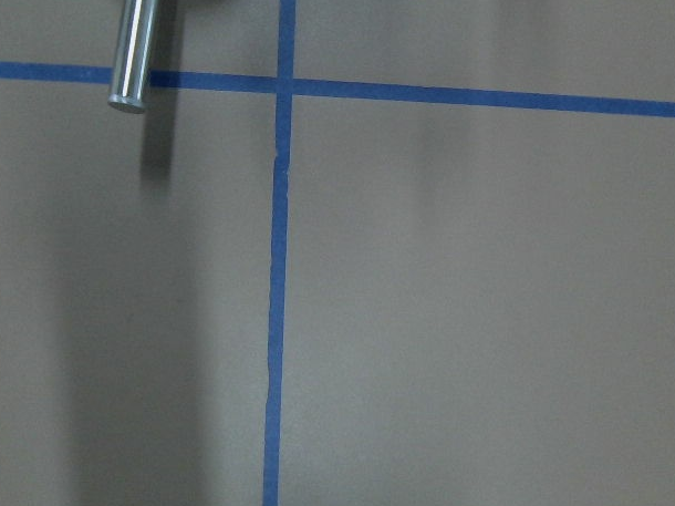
Q1. the point at x=40, y=31 or the point at x=648, y=432 nearer to camera
Return JSON.
A1. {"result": "point at x=40, y=31"}

Q2. I want to know how far the point at x=30, y=320 is from the camera. In cm, please. Return JSON.
A2. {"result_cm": 32.0}

Q3. Depth of the point at x=536, y=162 from the viewer? In cm, please. Return JSON.
A3. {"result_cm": 33.6}

